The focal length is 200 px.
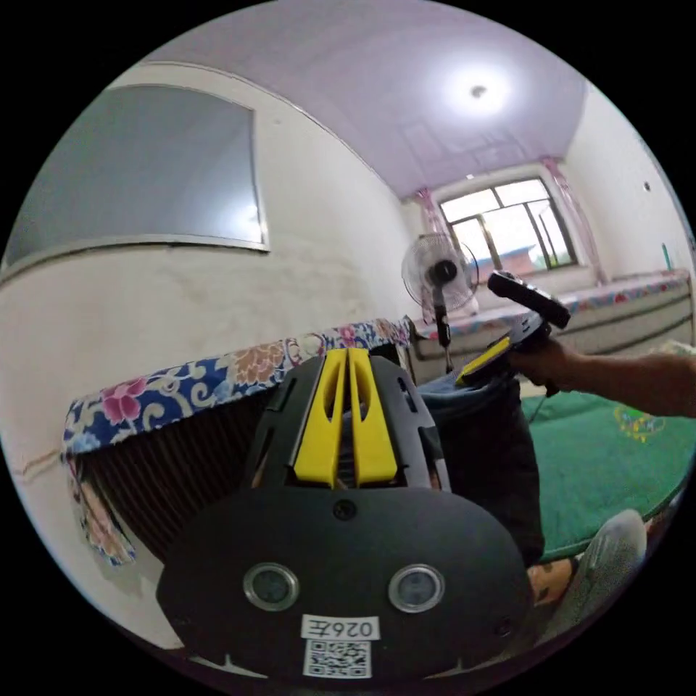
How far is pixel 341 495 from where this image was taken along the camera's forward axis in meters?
0.051

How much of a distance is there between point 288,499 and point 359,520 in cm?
2.1

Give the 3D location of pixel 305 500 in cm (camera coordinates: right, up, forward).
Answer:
(-1.3, -4.1, 4.9)

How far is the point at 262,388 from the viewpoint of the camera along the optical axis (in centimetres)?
62.2

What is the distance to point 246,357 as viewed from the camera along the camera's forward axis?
599 millimetres

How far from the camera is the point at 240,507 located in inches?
1.76

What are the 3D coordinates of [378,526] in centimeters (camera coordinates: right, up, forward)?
(0.7, -4.6, 4.3)

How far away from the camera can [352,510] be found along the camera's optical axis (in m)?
0.048

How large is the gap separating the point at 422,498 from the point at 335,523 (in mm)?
26

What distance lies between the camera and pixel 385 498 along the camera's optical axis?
49mm

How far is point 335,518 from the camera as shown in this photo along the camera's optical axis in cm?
4.5

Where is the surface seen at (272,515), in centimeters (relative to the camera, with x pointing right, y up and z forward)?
(-2.2, -4.5, 4.4)

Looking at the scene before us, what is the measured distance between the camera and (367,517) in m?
0.045

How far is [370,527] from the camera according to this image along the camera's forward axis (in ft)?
0.141
